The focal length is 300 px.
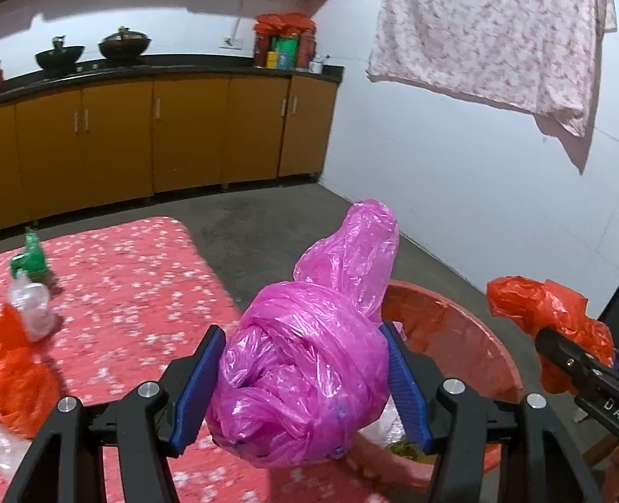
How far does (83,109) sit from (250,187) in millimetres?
1146

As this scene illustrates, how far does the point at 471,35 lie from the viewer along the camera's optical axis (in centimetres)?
96.3

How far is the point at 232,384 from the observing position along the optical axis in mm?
89

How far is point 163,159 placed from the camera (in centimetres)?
142.2

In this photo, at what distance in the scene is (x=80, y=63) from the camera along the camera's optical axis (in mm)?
1075

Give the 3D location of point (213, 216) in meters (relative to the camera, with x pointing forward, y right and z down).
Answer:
(1.515, -0.502, -0.185)

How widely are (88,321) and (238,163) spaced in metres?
1.59

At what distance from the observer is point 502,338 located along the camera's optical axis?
3.333 feet

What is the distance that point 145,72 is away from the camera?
3.628 ft

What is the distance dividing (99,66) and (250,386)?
5.815 feet

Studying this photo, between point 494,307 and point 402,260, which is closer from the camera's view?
point 494,307

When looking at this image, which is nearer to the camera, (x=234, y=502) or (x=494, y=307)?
(x=234, y=502)

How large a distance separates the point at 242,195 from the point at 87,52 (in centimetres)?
144.1

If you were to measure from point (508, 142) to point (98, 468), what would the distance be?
4.730 feet

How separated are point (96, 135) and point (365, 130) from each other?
1509mm

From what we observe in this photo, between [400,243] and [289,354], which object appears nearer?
[289,354]

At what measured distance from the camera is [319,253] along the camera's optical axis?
13.2 cm

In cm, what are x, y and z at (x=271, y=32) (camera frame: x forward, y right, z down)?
(166.1, -25.7, -151.9)

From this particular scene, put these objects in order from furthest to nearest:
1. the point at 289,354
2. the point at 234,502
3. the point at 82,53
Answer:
the point at 82,53 → the point at 234,502 → the point at 289,354

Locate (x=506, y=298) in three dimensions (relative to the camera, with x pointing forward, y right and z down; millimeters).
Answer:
(180, 141, 33)

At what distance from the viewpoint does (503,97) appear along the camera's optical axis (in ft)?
3.17

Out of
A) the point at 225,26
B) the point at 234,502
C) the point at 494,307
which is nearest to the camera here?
the point at 234,502

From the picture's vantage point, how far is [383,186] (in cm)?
168.7
